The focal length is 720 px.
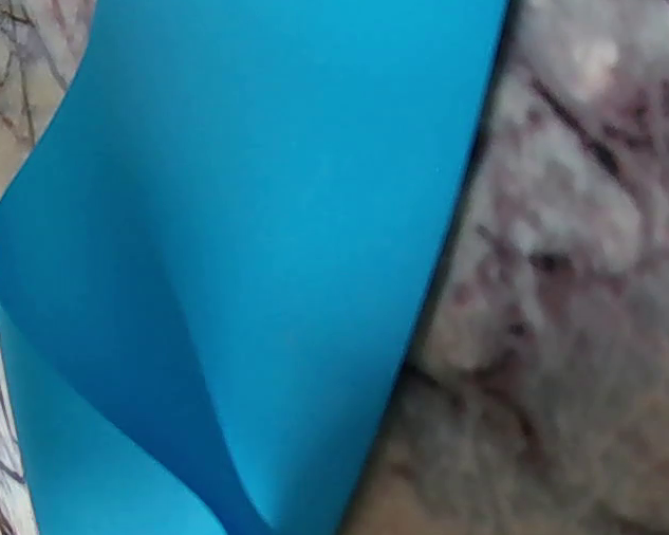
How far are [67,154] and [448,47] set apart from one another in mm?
94

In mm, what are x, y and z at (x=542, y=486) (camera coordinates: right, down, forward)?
(22, 23, 68)

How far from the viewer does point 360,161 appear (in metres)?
0.081

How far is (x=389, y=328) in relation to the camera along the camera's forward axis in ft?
0.266

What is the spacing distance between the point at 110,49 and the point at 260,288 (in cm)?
6.2

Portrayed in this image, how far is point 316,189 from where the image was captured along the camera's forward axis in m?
0.087

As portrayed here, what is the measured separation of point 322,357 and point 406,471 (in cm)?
1.8

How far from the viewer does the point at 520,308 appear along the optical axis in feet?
0.228

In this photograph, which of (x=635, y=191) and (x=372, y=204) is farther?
(x=372, y=204)

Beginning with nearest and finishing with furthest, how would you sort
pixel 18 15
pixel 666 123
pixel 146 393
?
pixel 666 123
pixel 146 393
pixel 18 15

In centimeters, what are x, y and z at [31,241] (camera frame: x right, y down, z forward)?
(-6.3, -0.5, 14.0)

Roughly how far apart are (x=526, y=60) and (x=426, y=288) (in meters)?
0.027

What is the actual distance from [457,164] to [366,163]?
1.2 centimetres

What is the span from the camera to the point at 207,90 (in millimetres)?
101

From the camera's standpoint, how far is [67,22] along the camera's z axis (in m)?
0.146

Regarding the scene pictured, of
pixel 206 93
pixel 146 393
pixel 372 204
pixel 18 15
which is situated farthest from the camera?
pixel 18 15

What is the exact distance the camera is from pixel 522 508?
7.0 centimetres

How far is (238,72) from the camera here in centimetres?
9.6

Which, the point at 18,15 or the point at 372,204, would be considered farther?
the point at 18,15

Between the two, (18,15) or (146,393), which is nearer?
(146,393)

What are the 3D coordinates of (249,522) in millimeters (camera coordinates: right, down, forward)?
(-12, 39, 103)

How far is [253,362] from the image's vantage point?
9.9cm

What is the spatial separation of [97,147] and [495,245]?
0.289 ft
